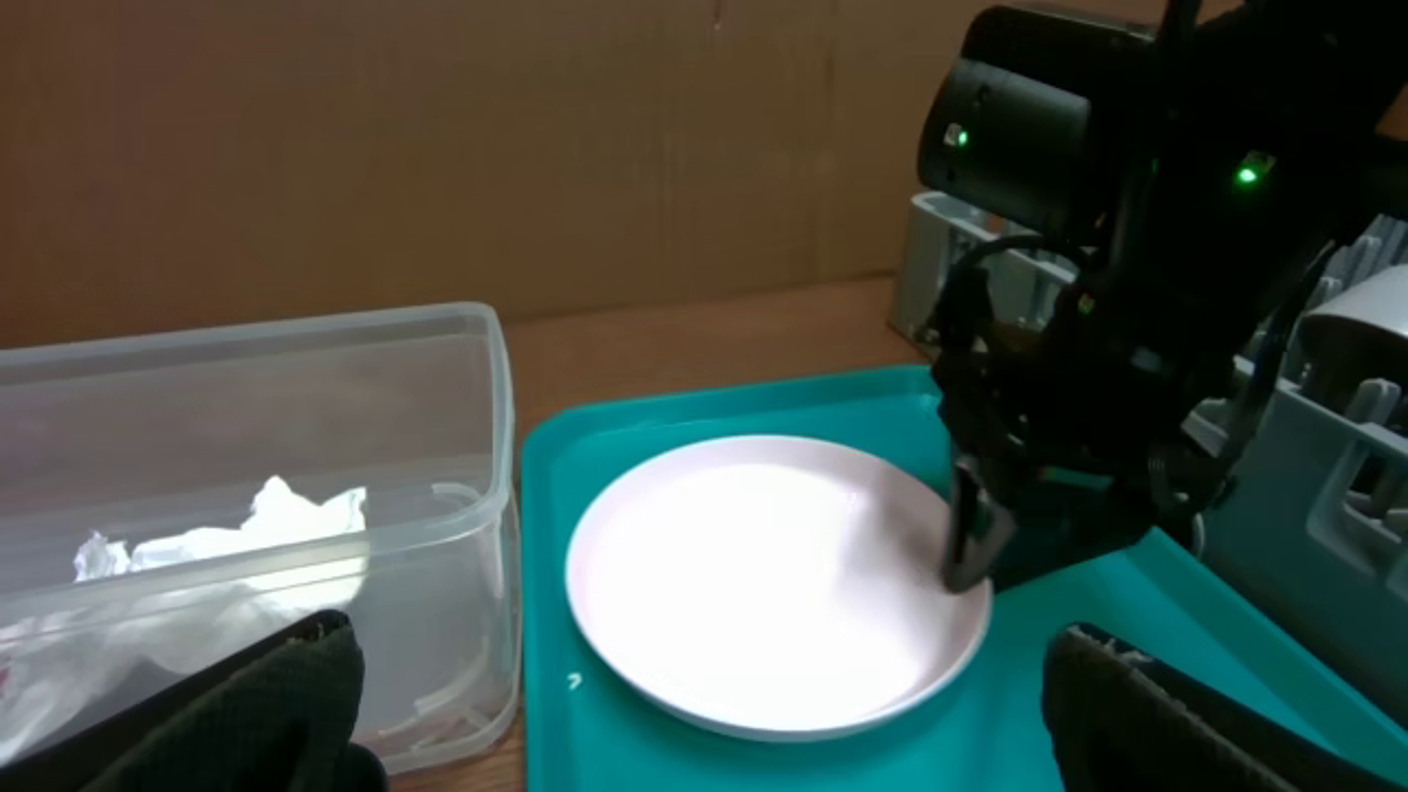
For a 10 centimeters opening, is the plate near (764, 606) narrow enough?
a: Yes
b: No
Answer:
b
